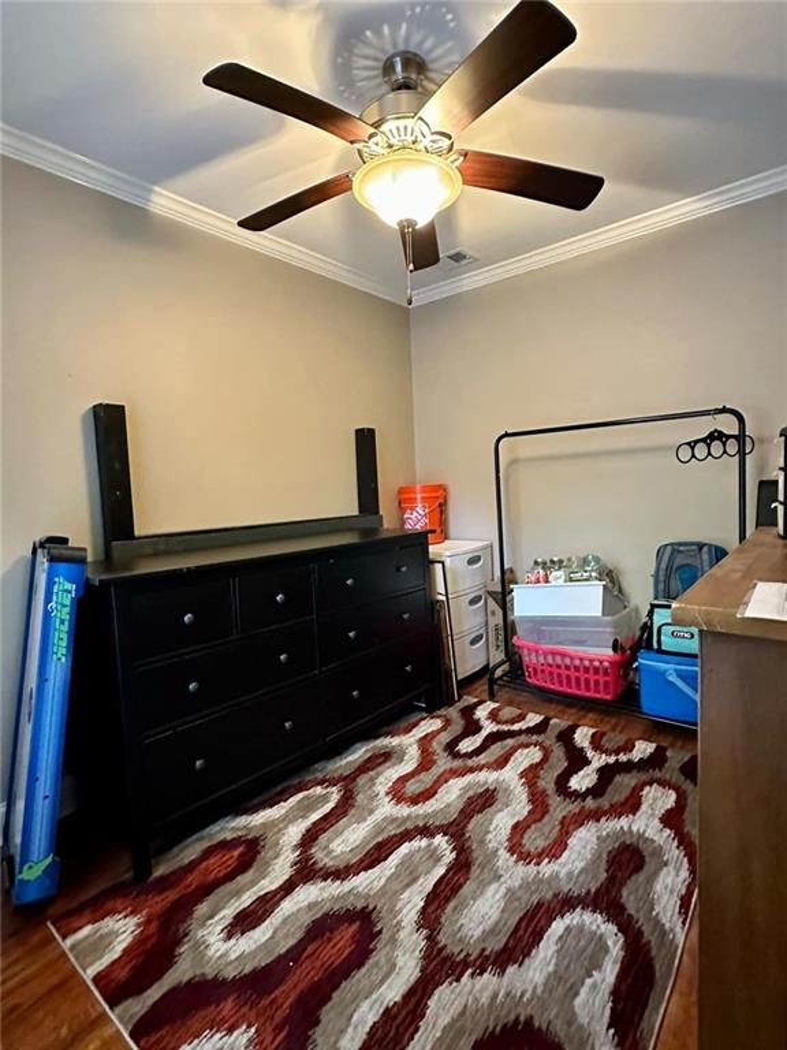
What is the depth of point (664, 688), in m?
2.340
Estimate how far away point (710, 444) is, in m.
2.555
